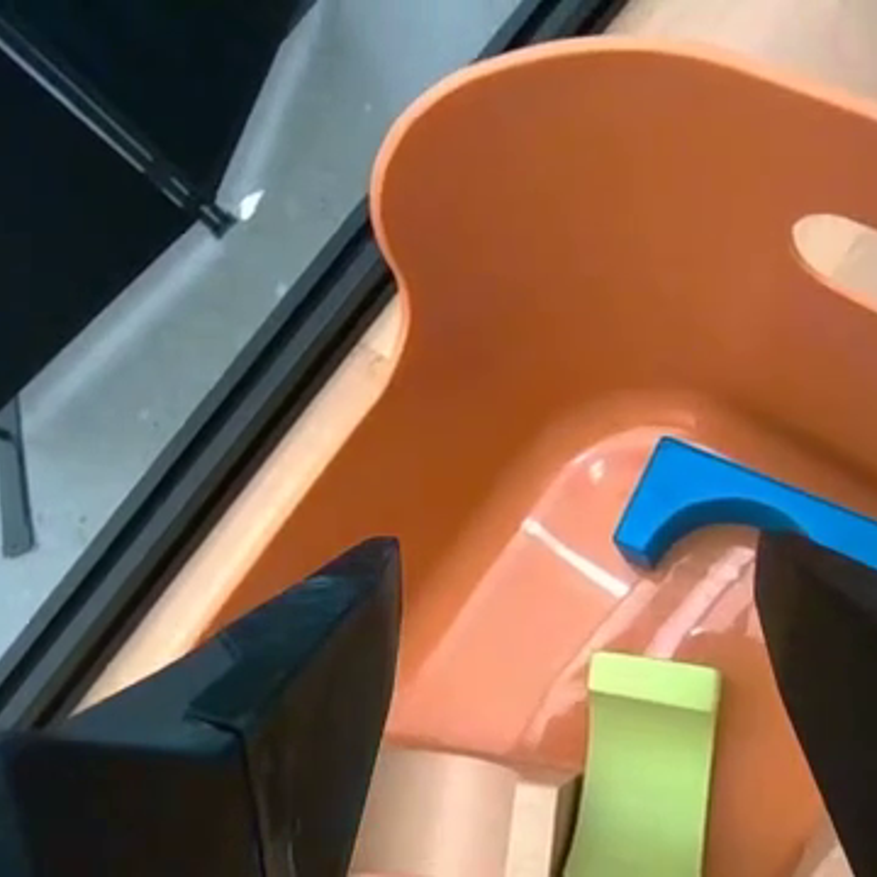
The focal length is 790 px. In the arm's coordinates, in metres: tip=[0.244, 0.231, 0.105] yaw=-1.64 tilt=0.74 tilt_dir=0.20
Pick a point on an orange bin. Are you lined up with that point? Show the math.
Orange bin: pixel (607, 169)
Spot straight below the gripper: (627, 644)
Error right in the picture ≈ 0.007 m (measured in the arm's xy plane; from this camera angle, the point appears left of the landing spot)
Error up in the picture ≈ 0.077 m
Picture right, in the arm's axes = (cos(yaw), sin(yaw)) = (cos(-1.64), sin(-1.64)) = (-0.069, -0.998)
Picture up, in the arm's axes = (-sin(yaw), cos(yaw)) = (0.998, -0.069)
Move = error right × picture right + error up × picture up = 0.007 × (-0.069, -0.998) + 0.077 × (0.998, -0.069) = (0.076, -0.012) m
New position = tip + move = (0.244, 0.231) + (0.076, -0.012) = (0.320, 0.219) m
Distance to move = √(0.076² + (-0.012)²) = 0.077 m
Lined up (within 0.02 m)? 0.077 ≥ 0.02, so no
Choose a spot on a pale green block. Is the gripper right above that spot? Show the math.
Pale green block: pixel (639, 836)
Spot straight below the gripper: (627, 644)
Error right in the picture ≈ -0.001 m
Error up in the picture ≈ -0.041 m
Picture right, in the arm's axes = (cos(yaw), sin(yaw)) = (cos(-1.64), sin(-1.64)) = (-0.069, -0.998)
Picture up, in the arm's axes = (-sin(yaw), cos(yaw)) = (0.998, -0.069)
Move = error right × picture right + error up × picture up = -0.001 × (-0.069, -0.998) + (-0.041) × (0.998, -0.069) = (-0.041, 0.004) m
New position = tip + move = (0.244, 0.231) + (-0.041, 0.004) = (0.203, 0.235) m
Distance to move = √((-0.041)² + 0.004²) = 0.041 m
Lined up (within 0.02 m)? 0.041 ≥ 0.02, so no
